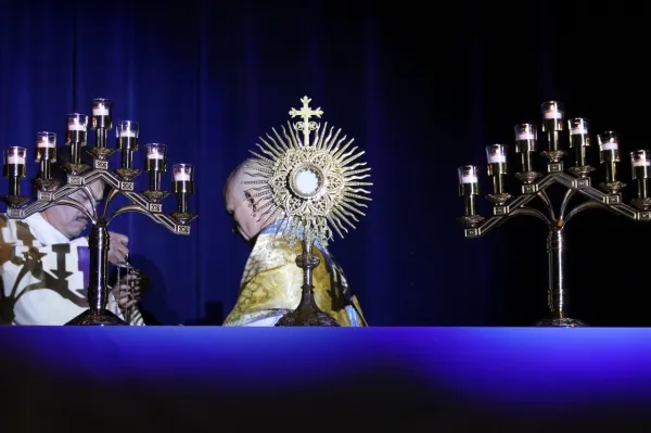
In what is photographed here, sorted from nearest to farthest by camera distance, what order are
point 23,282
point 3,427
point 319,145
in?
point 3,427, point 319,145, point 23,282

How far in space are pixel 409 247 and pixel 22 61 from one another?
1590 mm

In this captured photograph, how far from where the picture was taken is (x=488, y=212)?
14.8 ft

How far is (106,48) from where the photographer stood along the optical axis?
414 cm

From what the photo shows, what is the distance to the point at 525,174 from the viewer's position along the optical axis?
2.94 metres

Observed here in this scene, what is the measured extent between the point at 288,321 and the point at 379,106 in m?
1.80

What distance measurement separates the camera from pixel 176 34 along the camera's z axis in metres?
4.25

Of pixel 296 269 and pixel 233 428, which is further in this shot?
pixel 296 269

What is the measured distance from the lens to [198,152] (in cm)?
424

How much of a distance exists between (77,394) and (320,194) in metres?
1.43

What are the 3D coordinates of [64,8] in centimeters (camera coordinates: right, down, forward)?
(-94, -75, 414)

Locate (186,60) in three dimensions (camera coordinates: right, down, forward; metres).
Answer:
(-0.52, -0.58, 4.25)

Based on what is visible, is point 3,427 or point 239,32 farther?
point 239,32

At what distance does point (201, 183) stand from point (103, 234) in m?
1.38

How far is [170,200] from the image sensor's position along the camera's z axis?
173 inches

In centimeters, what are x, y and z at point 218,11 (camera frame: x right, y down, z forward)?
(-40, -76, 427)

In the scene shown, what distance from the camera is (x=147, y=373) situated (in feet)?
5.14

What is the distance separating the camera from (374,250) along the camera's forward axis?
4.36m

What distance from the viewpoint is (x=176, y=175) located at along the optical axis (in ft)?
9.84

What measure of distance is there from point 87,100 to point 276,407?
110 inches

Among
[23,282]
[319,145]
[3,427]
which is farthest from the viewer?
[23,282]

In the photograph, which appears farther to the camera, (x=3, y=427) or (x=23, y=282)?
(x=23, y=282)

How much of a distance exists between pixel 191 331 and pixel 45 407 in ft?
0.73
